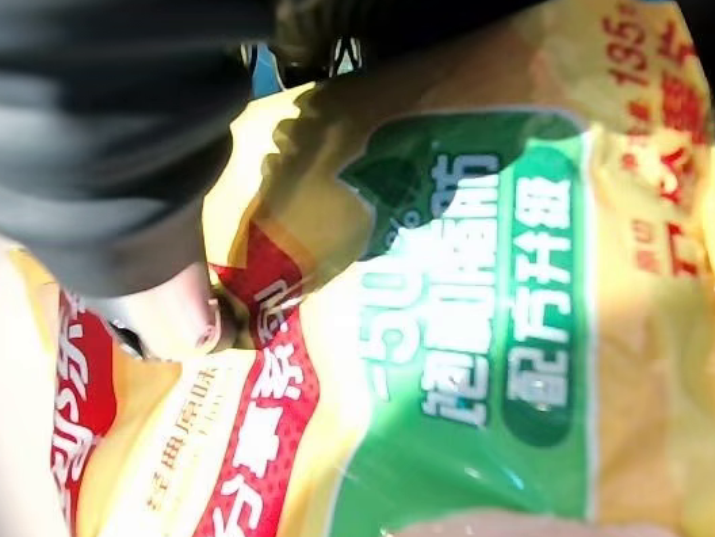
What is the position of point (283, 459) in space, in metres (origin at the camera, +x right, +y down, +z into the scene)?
(-0.017, 0.043, 0.096)

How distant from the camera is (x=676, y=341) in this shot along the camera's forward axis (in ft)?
0.296

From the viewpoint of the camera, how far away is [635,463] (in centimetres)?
8.3

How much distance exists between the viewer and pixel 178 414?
0.114 metres

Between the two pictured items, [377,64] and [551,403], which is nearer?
[551,403]

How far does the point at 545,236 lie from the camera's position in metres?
0.093

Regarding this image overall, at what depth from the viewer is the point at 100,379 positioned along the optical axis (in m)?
0.133

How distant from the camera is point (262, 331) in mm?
109

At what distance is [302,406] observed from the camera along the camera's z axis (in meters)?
0.098

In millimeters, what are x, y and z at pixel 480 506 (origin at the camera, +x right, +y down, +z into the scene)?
(22, 43, 80)

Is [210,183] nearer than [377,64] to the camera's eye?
Yes

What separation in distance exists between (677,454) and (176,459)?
0.113 meters

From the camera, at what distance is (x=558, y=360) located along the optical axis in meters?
0.086

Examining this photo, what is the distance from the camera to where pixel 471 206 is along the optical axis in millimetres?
96

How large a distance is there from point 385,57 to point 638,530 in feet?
0.381

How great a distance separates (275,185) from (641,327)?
8.9cm

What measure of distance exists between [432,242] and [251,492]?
7.1 centimetres

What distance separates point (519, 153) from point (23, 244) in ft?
0.319

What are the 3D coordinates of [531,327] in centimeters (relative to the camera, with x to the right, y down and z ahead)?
(3.4, 1.2, 8.8)

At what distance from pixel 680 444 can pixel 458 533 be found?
1.84 inches
